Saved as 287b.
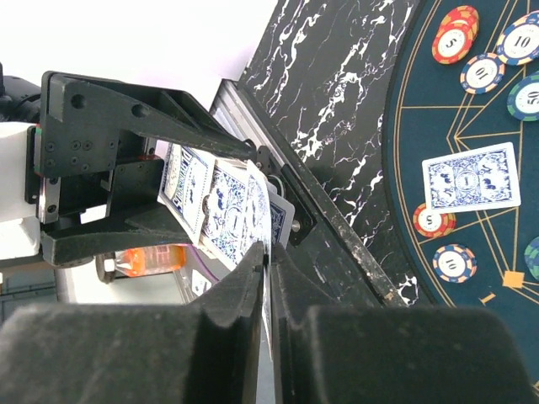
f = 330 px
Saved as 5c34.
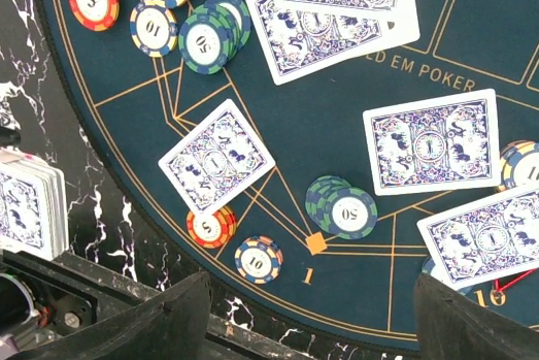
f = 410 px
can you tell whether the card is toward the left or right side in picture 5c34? right
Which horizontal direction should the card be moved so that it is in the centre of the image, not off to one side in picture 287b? left
